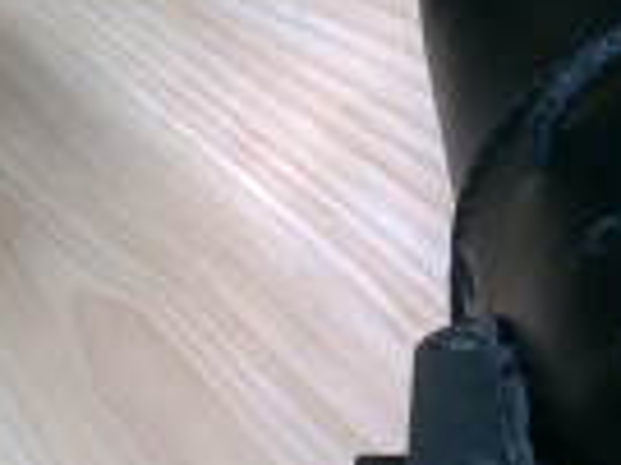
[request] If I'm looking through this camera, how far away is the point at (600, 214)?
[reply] about 89 mm
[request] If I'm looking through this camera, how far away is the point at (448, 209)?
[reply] about 220 mm
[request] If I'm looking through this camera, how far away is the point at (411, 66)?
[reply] about 242 mm
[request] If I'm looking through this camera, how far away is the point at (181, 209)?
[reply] about 268 mm
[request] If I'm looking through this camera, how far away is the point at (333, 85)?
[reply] about 254 mm
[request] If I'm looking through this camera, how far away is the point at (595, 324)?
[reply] about 83 mm
